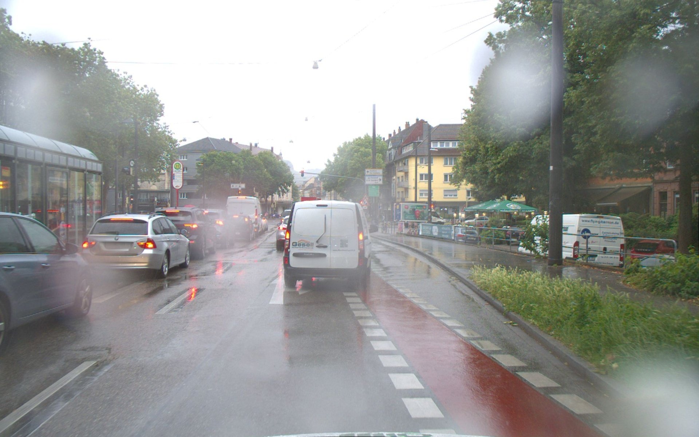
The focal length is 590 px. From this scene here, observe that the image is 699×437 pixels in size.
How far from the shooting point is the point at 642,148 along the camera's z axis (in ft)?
80.2

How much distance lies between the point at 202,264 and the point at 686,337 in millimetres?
14329

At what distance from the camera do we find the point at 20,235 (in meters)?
5.74

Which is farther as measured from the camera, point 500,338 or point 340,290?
point 340,290

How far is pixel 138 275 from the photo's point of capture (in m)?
13.1

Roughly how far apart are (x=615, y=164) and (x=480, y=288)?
15981mm

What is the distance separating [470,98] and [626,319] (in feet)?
198

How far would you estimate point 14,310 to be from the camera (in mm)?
6158

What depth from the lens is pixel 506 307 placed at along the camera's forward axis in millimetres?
9762

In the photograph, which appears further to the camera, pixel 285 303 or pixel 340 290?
pixel 340 290

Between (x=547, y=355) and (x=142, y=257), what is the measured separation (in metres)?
9.11

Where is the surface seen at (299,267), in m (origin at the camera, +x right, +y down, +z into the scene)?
(-1.10, 0.98, 11.59)

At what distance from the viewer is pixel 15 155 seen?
40.4 ft

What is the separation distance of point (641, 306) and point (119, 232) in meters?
10.3

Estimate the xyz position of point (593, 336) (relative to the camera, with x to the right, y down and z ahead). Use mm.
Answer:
(2588, 1261, 6391)

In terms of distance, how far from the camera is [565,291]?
338 inches

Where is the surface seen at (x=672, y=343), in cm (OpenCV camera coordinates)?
(293, 113, 541)

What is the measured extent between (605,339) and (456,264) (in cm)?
1111

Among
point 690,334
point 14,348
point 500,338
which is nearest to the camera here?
point 690,334

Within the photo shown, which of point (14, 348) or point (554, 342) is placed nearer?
point (14, 348)

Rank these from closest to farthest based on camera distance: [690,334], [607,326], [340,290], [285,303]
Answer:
1. [690,334]
2. [607,326]
3. [285,303]
4. [340,290]

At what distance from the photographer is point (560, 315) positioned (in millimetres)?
7662

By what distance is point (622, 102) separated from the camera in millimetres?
26370
